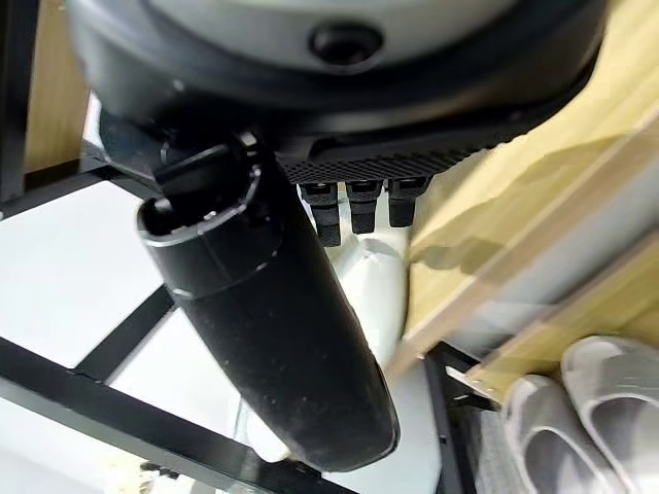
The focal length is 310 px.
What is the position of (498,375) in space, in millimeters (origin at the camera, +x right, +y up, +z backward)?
(291, -205, -534)

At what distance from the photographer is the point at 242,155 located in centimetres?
5.6

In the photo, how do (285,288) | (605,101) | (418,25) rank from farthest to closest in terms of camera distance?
(605,101) > (285,288) > (418,25)

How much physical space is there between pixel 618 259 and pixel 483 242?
0.37 metres

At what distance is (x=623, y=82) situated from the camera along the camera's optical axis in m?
0.14

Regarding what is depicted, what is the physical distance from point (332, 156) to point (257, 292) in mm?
31

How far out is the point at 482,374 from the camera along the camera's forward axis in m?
0.54

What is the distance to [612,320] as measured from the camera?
433mm

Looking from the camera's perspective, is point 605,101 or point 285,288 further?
point 605,101

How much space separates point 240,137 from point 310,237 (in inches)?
0.94

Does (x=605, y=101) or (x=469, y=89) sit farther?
(x=605, y=101)

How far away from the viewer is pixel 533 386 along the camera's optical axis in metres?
0.48

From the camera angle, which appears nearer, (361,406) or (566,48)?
(566,48)

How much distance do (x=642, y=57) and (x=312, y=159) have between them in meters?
0.17

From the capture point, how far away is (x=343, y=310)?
73 millimetres

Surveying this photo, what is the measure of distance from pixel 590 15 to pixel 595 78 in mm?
151

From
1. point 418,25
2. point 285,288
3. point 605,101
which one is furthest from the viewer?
point 605,101

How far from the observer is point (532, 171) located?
167mm

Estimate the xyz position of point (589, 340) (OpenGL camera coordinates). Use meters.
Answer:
(0.375, -0.123, -0.448)

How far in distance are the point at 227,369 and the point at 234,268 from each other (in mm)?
25

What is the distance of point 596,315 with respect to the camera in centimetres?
43.5

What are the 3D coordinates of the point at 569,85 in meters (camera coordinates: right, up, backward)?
(0.041, 0.029, -0.054)

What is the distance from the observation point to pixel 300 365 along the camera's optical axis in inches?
2.73
